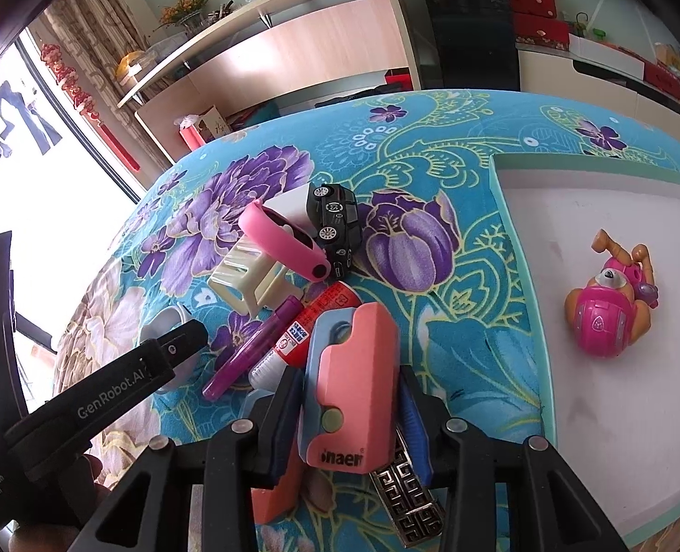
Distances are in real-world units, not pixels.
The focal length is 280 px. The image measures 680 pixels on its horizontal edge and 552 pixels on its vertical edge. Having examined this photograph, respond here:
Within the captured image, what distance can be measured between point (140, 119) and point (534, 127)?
5.045 feet

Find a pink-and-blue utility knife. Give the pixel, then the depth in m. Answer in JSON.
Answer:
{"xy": [351, 390], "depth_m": 0.097}

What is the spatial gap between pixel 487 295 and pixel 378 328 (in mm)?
72

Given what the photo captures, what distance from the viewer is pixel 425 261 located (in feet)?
0.55

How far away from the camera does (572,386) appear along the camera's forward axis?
93 millimetres

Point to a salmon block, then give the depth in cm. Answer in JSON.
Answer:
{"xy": [273, 495], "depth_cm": 9.6}

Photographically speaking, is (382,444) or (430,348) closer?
(382,444)

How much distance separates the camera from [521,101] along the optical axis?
23.4 cm

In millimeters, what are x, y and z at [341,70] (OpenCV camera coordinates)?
(1, -1009, 1112)

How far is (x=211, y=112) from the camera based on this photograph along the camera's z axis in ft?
3.71

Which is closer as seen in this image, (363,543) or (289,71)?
(363,543)

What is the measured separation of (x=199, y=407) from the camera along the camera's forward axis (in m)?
0.15

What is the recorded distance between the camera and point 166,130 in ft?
3.66

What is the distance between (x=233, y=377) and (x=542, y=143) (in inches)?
12.30

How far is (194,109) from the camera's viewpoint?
124.2cm

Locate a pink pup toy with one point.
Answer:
(609, 307)

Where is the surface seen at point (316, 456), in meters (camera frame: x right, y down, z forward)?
(-0.009, 0.065, 0.086)

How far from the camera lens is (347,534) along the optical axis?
0.09 metres

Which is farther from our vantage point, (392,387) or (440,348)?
(440,348)
